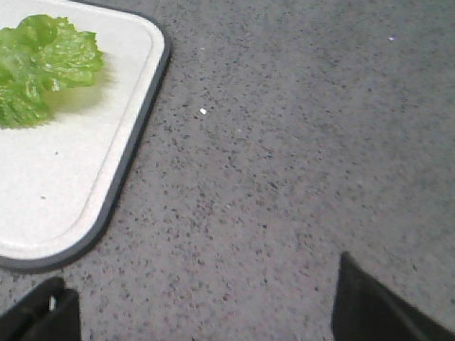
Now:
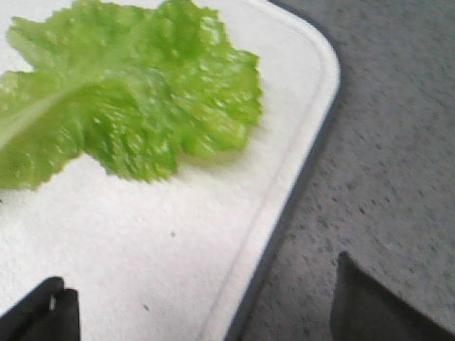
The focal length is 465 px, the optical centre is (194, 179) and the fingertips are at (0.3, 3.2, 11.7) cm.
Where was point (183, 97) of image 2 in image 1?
[45, 66]
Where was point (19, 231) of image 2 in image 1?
out of view
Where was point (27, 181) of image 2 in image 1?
out of view
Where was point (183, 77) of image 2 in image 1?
[45, 55]
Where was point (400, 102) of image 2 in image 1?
[214, 51]
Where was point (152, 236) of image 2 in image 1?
[41, 157]
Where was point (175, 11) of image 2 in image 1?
[35, 22]
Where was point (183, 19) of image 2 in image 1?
[43, 26]
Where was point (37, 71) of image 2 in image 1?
out of view
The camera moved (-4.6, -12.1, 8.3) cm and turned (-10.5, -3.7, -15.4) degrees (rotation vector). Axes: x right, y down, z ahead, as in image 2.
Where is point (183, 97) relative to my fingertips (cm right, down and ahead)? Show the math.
Same point in image 1: (45, 66)
Lens distortion: small
With the camera's turn undone = (45, 66) rotated by (10.5, 3.7, 15.4) degrees = (117, -60)
Parallax in y = -60 − 97 = -157 px
Pixels from centre = -60 − 179 = -239 px
Depth = (focal length × move down − pixels from centre × move ahead) / parallax = (465 × (-12.1) − (-239) × 8.3) / (-157) = (-5626.5 − (-1983.7)) / (-157) = -3642.8 / (-157) = 23.2 cm
Right of the camera = (x − centre x) × depth / focal length = (183 − 194) × 23.2 / 465 = -0.5 cm
Down from the camera = (y − centre y) × depth / focal length = (97 − 179) × 23.2 / 465 = -4.1 cm
From the fingertips = (right, down, depth) − fingertips = (-0.5, -4.1, 23.2) − (0.3, 3.2, 11.7) = (-0.8, -7.3, 11.5) cm
Would closing now pinch that exact spot? no
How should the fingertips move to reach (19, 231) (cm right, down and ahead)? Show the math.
Same point in image 1: out of view, so can't triangulate
Depth by eye ≈ 21.1 cm
Right of the camera = (x − centre x) × depth / focal length = (19 − 194) × 21.1 / 465 = -7.9 cm
Down from the camera = (y − centre y) × depth / focal length = (231 − 179) × 21.1 / 465 = 2.4 cm
From the fingertips = (right, down, depth) − fingertips = (-7.9, 2.4, 21.1) − (0.3, 3.2, 11.7) = (-8.2, -0.8, 9.4) cm
Would closing now pinch that exact spot? no
